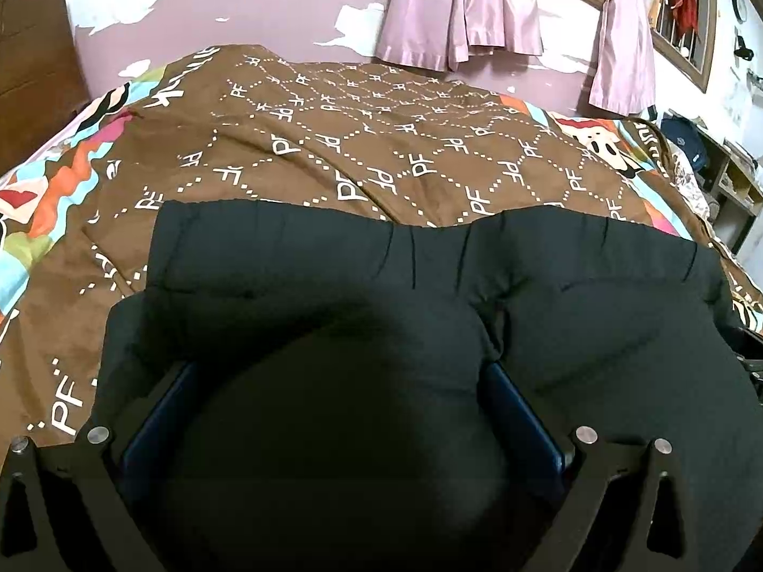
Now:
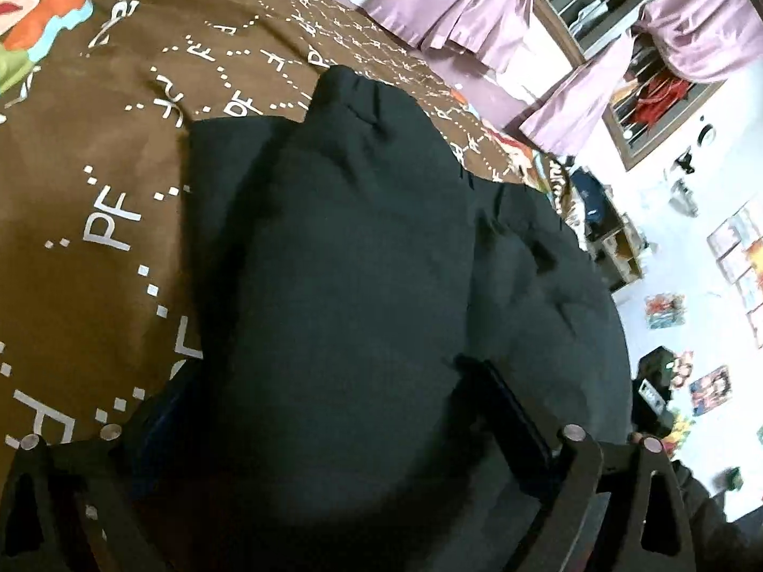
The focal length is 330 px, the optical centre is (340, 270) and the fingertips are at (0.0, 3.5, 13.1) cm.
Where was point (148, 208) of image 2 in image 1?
[87, 394]
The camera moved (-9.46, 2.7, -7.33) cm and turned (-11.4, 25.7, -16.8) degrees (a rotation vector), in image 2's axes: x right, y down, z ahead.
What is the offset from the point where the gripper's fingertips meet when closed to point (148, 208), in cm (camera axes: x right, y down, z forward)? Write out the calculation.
Same point in image 1: (87, 394)
Lens distortion: too large to triangulate
Depth: about 13.2 cm
Right of the camera: about -8.9 cm
Down from the camera: about -2.9 cm
Offset = (right, down, depth) - fingertips = (-8.9, -2.9, 13.2) - (0.0, 3.5, 13.1) = (-8.9, -6.4, 0.1) cm
Between the fingers? no
